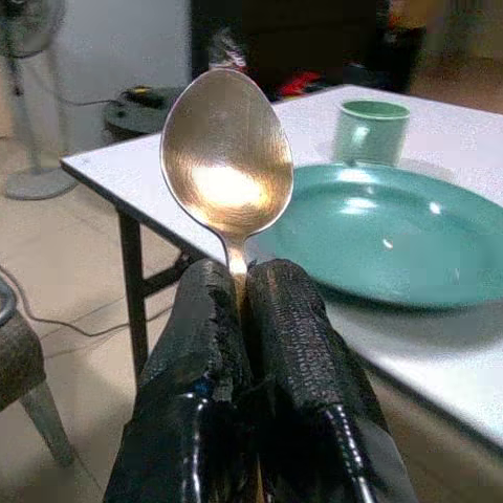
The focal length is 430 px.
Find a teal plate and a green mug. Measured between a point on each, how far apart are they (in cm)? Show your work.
Teal plate: at (408, 237), depth ≈ 37.3 cm
Green mug: at (370, 129), depth ≈ 44.7 cm
Offset in the image plane ≈ 11.6 cm
Depth offset = 44.7 - 37.3 = 7.4 cm
Straight-line distance = √(offset in the image plane² + depth offset²) = √(11.6² + 7.4²) = 13.8 cm
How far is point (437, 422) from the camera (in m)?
0.234
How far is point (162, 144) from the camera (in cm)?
12.9
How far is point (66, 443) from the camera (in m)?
0.827
